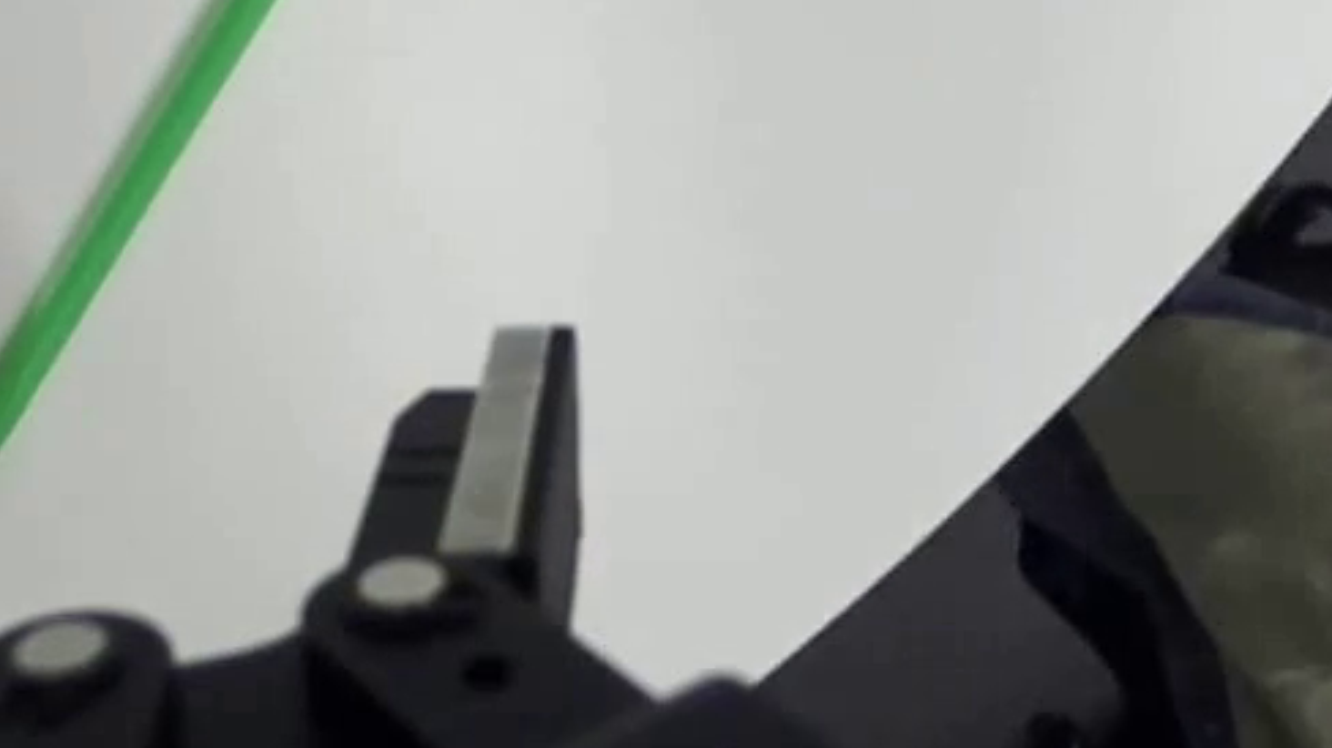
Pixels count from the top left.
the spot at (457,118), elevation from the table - 0.000 m
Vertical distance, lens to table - 0.308 m
